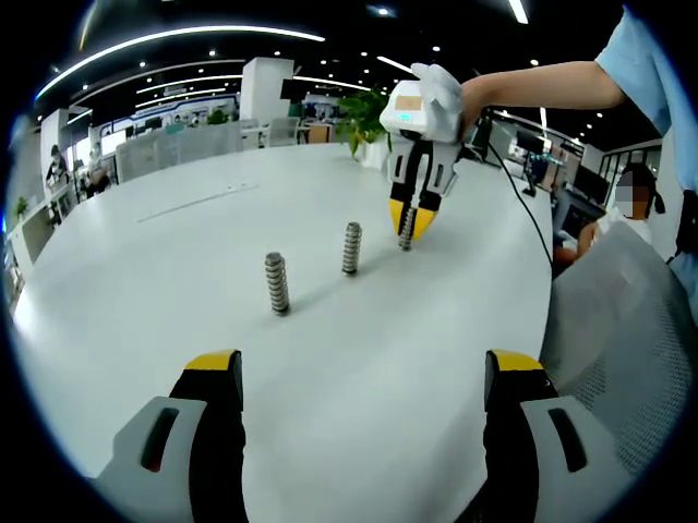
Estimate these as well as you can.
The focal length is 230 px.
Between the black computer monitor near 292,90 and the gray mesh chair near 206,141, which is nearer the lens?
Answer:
The gray mesh chair
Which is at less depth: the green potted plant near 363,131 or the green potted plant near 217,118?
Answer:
The green potted plant near 363,131
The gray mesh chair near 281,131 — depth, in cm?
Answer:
271.7 cm
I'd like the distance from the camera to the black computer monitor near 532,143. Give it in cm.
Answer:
327.2 cm
